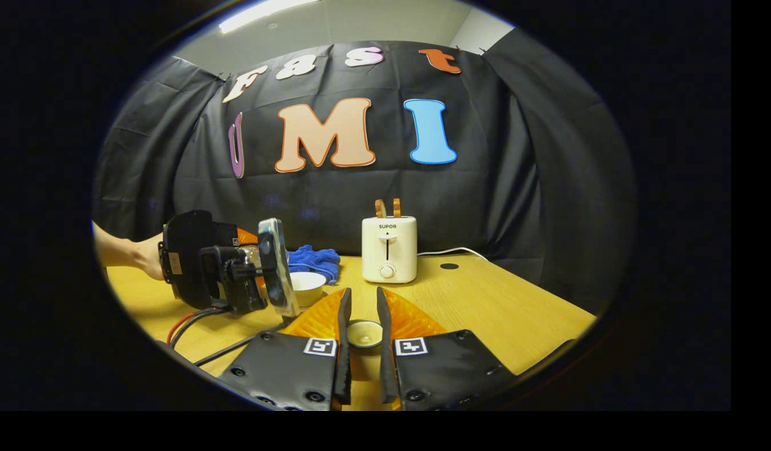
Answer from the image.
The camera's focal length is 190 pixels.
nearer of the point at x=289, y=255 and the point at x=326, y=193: The point at x=289, y=255.
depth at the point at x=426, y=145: 0.570 m.
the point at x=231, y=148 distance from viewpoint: 0.660 m.
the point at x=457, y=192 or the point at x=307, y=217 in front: The point at x=457, y=192.
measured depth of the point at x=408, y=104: 0.571 m.
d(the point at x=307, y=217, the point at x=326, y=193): 0.131 m.
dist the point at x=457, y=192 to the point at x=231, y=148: 1.016 m.
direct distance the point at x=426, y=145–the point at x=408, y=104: 0.206 m.
